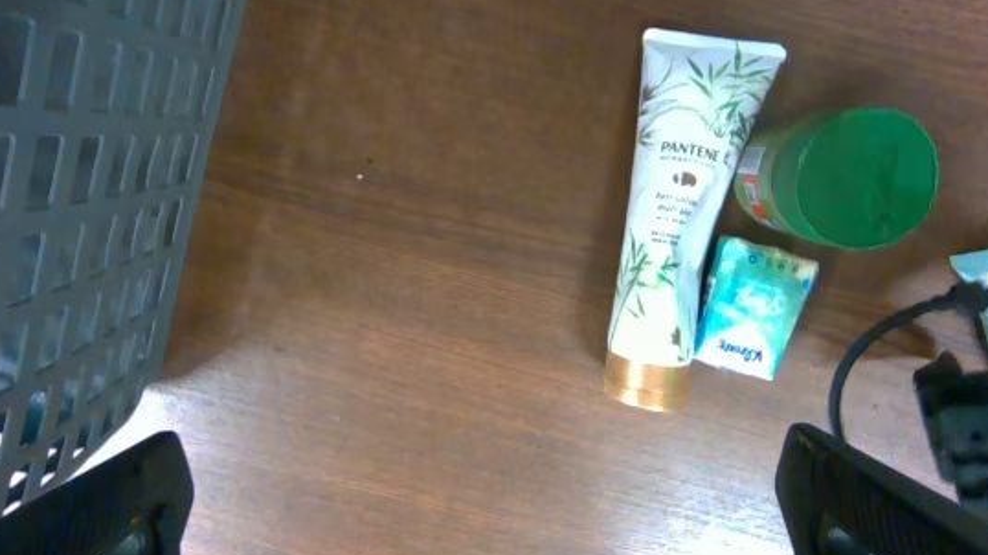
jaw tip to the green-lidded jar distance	251 millimeters.
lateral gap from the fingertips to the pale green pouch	155 millimeters to the right.
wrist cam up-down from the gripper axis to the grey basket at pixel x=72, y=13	57 millimeters up.
